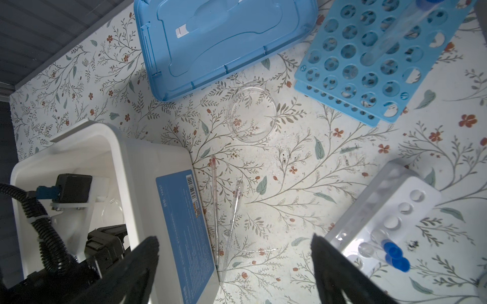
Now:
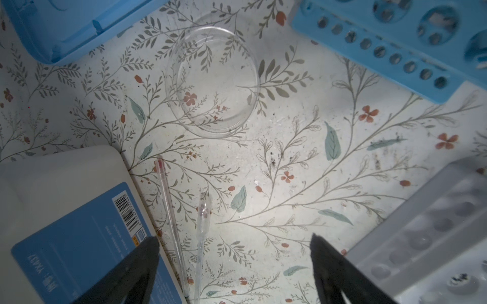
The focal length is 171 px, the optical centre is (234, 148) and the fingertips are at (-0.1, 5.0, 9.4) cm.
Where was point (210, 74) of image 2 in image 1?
[250, 109]
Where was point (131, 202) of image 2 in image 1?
[193, 182]
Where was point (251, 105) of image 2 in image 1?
[272, 126]
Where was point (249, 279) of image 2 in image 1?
[266, 250]
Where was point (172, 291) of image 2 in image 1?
[208, 256]
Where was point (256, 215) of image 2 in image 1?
[273, 197]
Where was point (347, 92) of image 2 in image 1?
[325, 120]
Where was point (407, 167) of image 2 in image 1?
[365, 164]
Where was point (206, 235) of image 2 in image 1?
[237, 213]
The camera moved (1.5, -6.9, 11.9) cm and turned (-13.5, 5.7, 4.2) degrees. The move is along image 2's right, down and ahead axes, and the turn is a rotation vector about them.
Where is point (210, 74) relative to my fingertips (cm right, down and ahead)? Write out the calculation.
Same point in image 1: (250, 109)
Lens distortion: small
With the camera's turn undone = (250, 109) rotated by (13.5, -5.7, -4.2) degrees = (229, 63)
Parallax in x = 229 - 210 = 19 px
Pixels from centre = 229 - 234 = -5 px
Depth = (focal length * move right - pixels from centre * move ahead) / parallax = (171 * 1.5 - (-5) * 11.9) / 19 = (256.5 - (-59.5)) / 19 = 316 / 19 = 16.6 cm
Right of the camera ~ -2.4 cm
Down from the camera ~ -6.8 cm
From the fingertips = (right, down, depth) - fingertips = (-2.4, -6.8, 16.6) - (-0.1, 5.0, 9.4) = (-2.3, -11.8, 7.2) cm
Would the fingertips close on that exact spot? no
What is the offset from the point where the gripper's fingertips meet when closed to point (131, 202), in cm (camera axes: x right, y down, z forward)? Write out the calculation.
Same point in image 1: (193, 182)
Lens distortion: small
With the camera's turn undone = (193, 182) rotated by (13.5, -5.7, -4.2) degrees = (177, 145)
Parallax in y = 145 - 202 = -57 px
Pixels from centre = 145 - 148 = -3 px
Depth = (focal length * move down - pixels from centre * move ahead) / parallax = (171 * (-6.9) - (-3) * 11.9) / (-57) = (-1179.9 - (-35.7)) / (-57) = -1144.2 / (-57) = 20.1 cm
Right of the camera ~ -12.2 cm
Down from the camera ~ 5.9 cm
From the fingertips = (right, down, depth) - fingertips = (-12.2, 5.9, 20.1) - (-0.1, 5.0, 9.4) = (-12.1, 0.9, 10.7) cm
Would the fingertips close on that exact spot? no
